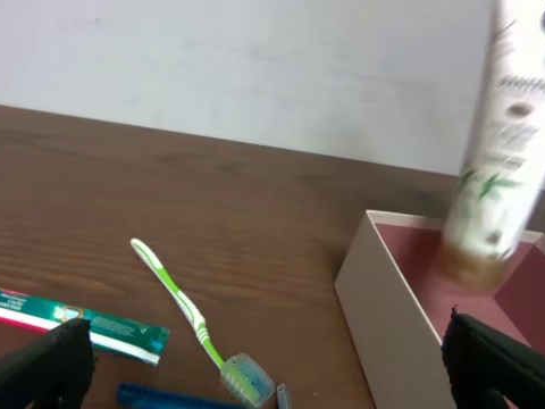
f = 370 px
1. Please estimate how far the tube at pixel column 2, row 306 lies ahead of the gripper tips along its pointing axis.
Around 12.3 cm to go.
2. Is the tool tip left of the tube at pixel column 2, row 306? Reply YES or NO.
NO
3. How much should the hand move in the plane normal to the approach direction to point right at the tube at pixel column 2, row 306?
The gripper should go 17.7 cm to the left and 10.0 cm down.
